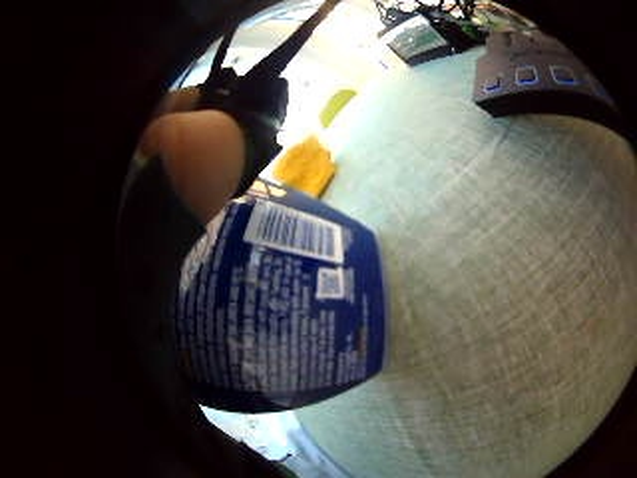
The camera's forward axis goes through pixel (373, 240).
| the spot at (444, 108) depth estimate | 9cm |
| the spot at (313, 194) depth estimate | 20cm |
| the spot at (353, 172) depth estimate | 17cm |
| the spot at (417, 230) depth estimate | 8cm |
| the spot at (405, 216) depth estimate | 9cm |
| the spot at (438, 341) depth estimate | 5cm |
